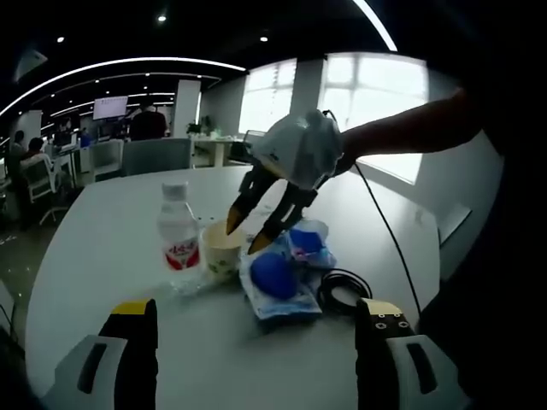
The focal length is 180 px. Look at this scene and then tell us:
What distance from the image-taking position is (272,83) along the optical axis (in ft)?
10.131

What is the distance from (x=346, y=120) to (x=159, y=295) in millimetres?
2804

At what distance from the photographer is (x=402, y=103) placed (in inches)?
55.75

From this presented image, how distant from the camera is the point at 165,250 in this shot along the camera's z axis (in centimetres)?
19.8

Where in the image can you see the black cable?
(344, 289)

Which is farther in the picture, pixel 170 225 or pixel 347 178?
pixel 347 178

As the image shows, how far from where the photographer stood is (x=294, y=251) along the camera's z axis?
36.1 centimetres

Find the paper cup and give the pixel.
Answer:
(220, 248)

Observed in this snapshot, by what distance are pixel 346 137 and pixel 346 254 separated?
11.52 inches

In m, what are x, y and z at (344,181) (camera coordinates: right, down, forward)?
(0.536, -0.246, 1.151)

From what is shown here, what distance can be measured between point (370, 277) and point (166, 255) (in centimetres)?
40.0

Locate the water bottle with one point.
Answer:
(179, 232)

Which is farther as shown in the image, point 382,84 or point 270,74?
point 270,74

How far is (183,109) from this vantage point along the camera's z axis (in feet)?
13.263

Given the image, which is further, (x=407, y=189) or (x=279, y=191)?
(x=407, y=189)

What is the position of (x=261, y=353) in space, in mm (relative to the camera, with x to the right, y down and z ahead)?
(-5, 182, 194)

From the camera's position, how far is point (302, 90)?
2.536 m

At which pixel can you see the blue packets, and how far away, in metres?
[286, 269], 0.334 metres

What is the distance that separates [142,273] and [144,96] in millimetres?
6094

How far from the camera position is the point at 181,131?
13.877 ft

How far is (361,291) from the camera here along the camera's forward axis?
300 millimetres
